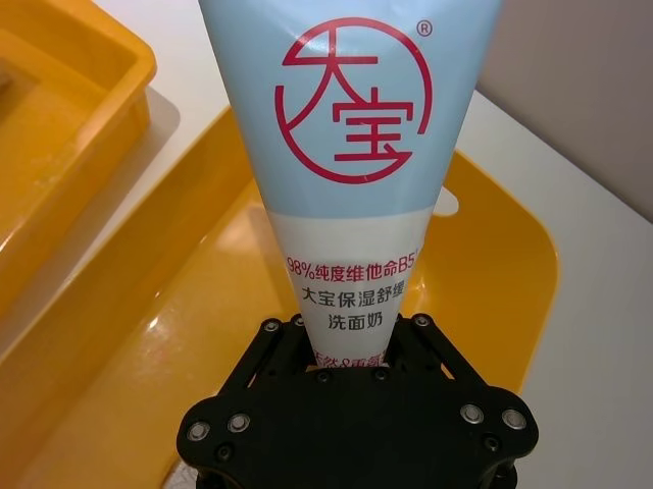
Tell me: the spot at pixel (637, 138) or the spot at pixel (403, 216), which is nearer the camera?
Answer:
The spot at pixel (403, 216).
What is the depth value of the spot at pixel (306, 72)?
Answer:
~7.8 centimetres.
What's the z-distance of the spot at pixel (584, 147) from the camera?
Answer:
~38.9 centimetres.
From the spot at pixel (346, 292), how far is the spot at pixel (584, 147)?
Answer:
~38.6 centimetres.
